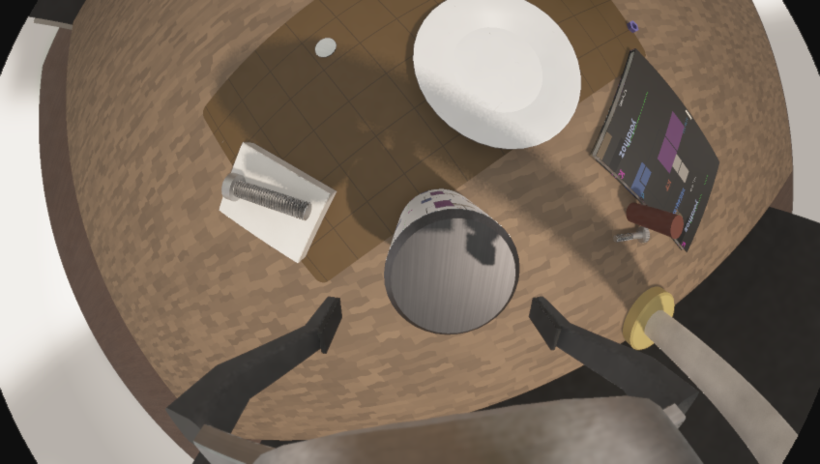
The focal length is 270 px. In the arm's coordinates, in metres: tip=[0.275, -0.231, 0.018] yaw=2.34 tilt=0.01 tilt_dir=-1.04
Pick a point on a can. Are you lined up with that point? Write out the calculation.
Can: at (450, 265)
Going straight down, the gripper lands at: (434, 275)
Offset right in the picture ≈ 0.008 m
Offset up in the picture ≈ 0.006 m
Picture right, in the arm's axes = (cos(yaw), sin(yaw)) = (cos(2.34), sin(2.34)) = (-0.696, 0.718)
Picture up, in the arm's axes = (-sin(yaw), cos(yaw)) = (-0.718, -0.696)
Move = offset right × picture right + offset up × picture up = 0.008 × (-0.696, 0.718) + 0.006 × (-0.718, -0.696) = (-0.010, 0.002) m
Goal = tip + move = (0.275, -0.231) + (-0.010, 0.002) = (0.265, -0.229) m
Distance to move = √((-0.010)² + 0.002²) = 0.010 m
Lined up (within 0.02 m)? 0.010 < 0.02, so yes
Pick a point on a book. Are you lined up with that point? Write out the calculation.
Book: at (657, 147)
Going straight down, the gripper lands at: (434, 275)
Offset right in the picture ≈ 0.253 m
Offset up in the picture ≈ 0.097 m
Picture right, in the arm's axes = (cos(yaw), sin(yaw)) = (cos(2.34), sin(2.34)) = (-0.696, 0.718)
Picture up, in the arm's axes = (-sin(yaw), cos(yaw)) = (-0.718, -0.696)
Move = offset right × picture right + offset up × picture up = 0.253 × (-0.696, 0.718) + 0.097 × (-0.718, -0.696) = (-0.246, 0.114) m
Goal = tip + move = (0.275, -0.231) + (-0.246, 0.114) = (0.029, -0.117) m
Distance to move = √((-0.246)² + 0.114²) = 0.271 m
Lined up (within 0.02 m)? 0.271 ≥ 0.02, so no
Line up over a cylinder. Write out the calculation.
Cylinder: at (656, 219)
Going straight down, the gripper lands at: (434, 275)
Offset right in the picture ≈ 0.222 m
Offset up in the picture ≈ 0.023 m
Picture right, in the arm's axes = (cos(yaw), sin(yaw)) = (cos(2.34), sin(2.34)) = (-0.696, 0.718)
Picture up, in the arm's axes = (-sin(yaw), cos(yaw)) = (-0.718, -0.696)
Move = offset right × picture right + offset up × picture up = 0.222 × (-0.696, 0.718) + 0.023 × (-0.718, -0.696) = (-0.171, 0.143) m
Goal = tip + move = (0.275, -0.231) + (-0.171, 0.143) = (0.104, -0.088) m
Distance to move = √((-0.171)² + 0.143²) = 0.223 m
Lined up already (within 0.02 m)? 0.223 ≥ 0.02, so no
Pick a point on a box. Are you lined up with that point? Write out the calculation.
Box: at (271, 221)
Going straight down, the gripper lands at: (434, 275)
Offset right in the picture ≈ -0.142 m
Offset up in the picture ≈ 0.008 m
Picture right, in the arm's axes = (cos(yaw), sin(yaw)) = (cos(2.34), sin(2.34)) = (-0.696, 0.718)
Picture up, in the arm's axes = (-sin(yaw), cos(yaw)) = (-0.718, -0.696)
Move = offset right × picture right + offset up × picture up = -0.142 × (-0.696, 0.718) + 0.008 × (-0.718, -0.696) = (0.093, -0.108) m
Goal = tip + move = (0.275, -0.231) + (0.093, -0.108) = (0.368, -0.339) m
Distance to move = √(0.093² + (-0.108)²) = 0.143 m
Lined up (within 0.02 m)? 0.143 ≥ 0.02, so no
